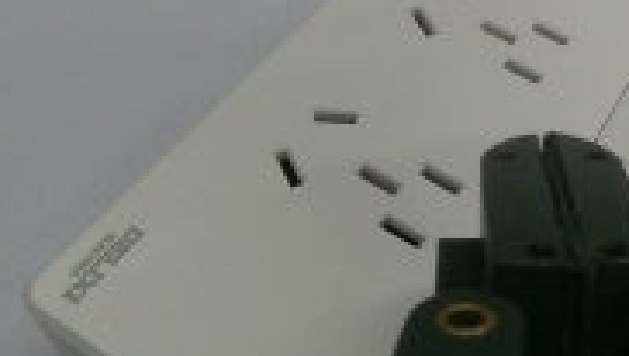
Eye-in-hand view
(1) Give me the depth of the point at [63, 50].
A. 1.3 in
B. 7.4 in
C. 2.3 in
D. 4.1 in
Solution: B. 7.4 in
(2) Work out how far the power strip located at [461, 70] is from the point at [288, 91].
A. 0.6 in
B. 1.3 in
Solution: B. 1.3 in
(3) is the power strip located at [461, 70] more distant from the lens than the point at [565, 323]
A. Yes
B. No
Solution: A. Yes
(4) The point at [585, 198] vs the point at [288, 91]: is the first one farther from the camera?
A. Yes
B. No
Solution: B. No
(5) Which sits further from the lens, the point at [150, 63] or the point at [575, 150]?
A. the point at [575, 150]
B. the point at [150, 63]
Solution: B. the point at [150, 63]
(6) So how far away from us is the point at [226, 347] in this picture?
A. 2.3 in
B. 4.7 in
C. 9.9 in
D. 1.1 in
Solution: B. 4.7 in
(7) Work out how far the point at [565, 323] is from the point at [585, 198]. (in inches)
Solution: 0.7 in.
